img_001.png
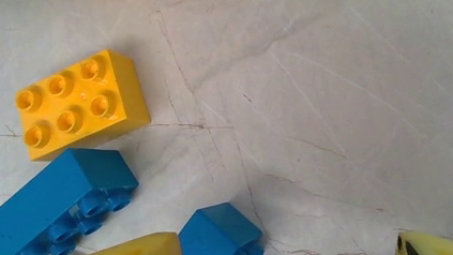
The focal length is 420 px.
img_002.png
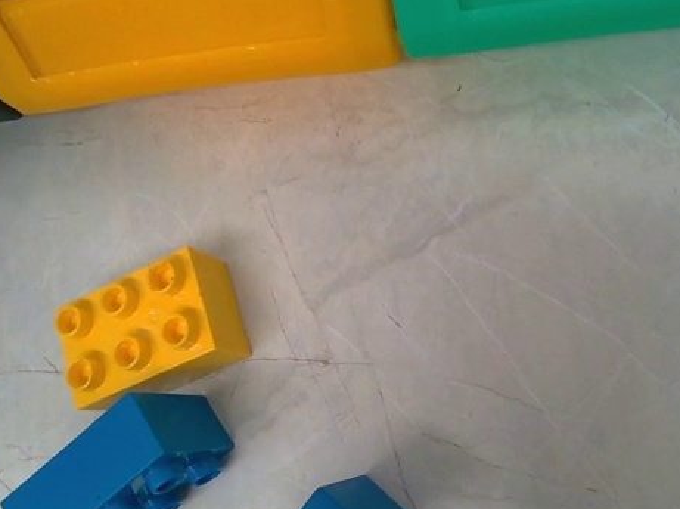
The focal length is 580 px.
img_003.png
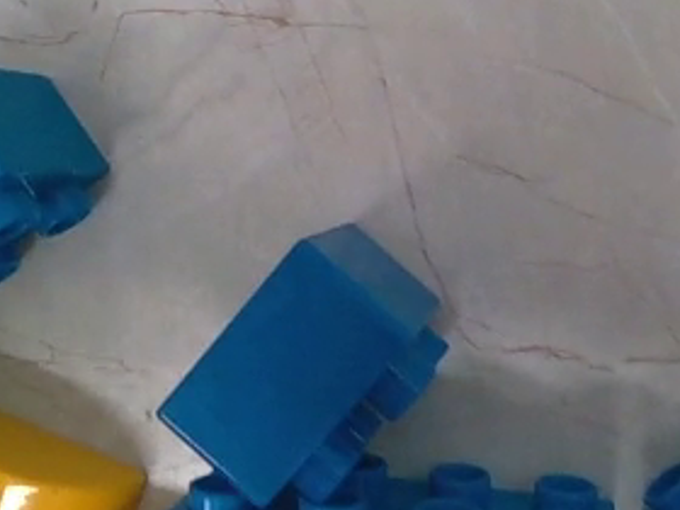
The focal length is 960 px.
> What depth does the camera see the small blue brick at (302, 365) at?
around 12.3 cm
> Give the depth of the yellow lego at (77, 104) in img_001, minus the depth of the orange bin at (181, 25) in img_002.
2.5 cm
